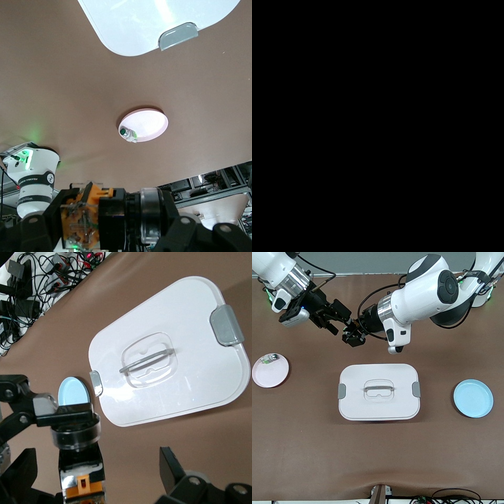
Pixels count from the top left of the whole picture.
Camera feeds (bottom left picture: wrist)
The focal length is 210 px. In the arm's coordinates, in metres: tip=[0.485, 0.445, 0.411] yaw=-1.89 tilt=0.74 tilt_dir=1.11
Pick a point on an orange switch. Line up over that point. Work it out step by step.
Orange switch: pixel (83, 489)
Where the gripper would land: (98, 451)
Offset right in the image ≈ 0.001 m
Offset up in the image ≈ -0.023 m
Image right, in the arm's axes = (cos(yaw), sin(yaw)) = (cos(-1.89), sin(-1.89)) = (-0.314, -0.949)
Image up, in the arm's axes = (-sin(yaw), cos(yaw)) = (0.949, -0.314)
Move = offset right × image right + offset up × image up = 0.001 × (-0.314, -0.949) + (-0.023) × (0.949, -0.314) = (-0.022, 0.006) m
Target = tip + move = (0.485, 0.445) + (-0.022, 0.006) = (0.463, 0.451) m
Length of the move = √((-0.022)² + 0.006²) = 0.023 m
Lined up to begin with (within 0.02 m)? 0.023 ≥ 0.02, so no
